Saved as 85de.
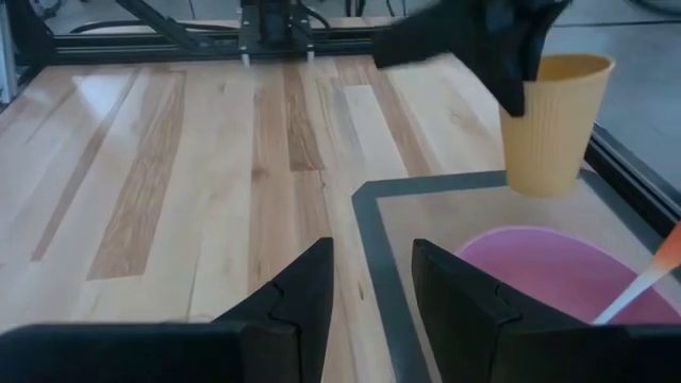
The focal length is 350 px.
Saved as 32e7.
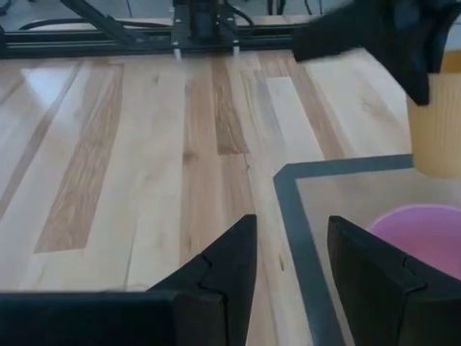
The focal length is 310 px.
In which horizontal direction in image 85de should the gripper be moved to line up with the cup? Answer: right
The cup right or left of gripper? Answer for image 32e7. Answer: right
